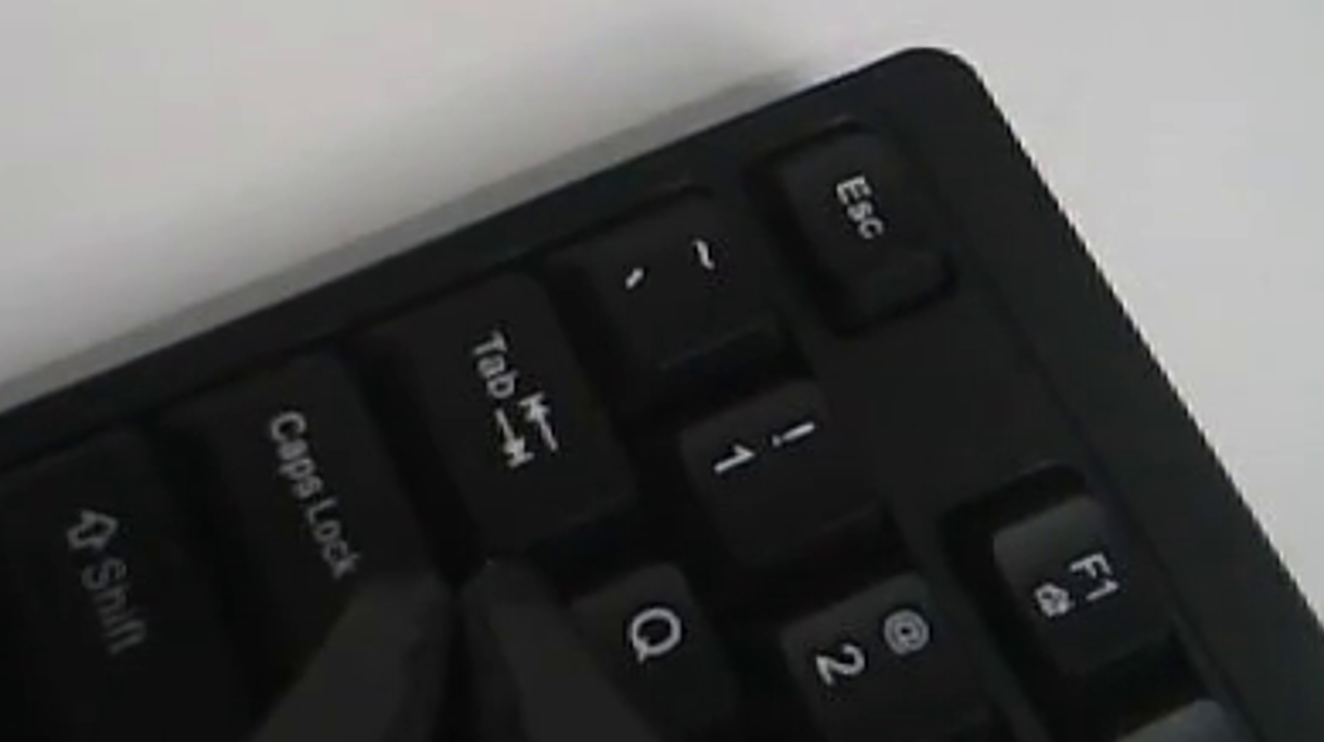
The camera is 16.1 cm above the table.
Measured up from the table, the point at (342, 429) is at 2.0 cm.
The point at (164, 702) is 2.0 cm above the table.
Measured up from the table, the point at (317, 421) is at 2.0 cm.
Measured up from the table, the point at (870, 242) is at 2.2 cm.
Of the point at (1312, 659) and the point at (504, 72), the point at (1312, 659) is higher.
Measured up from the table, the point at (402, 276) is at 1.7 cm.
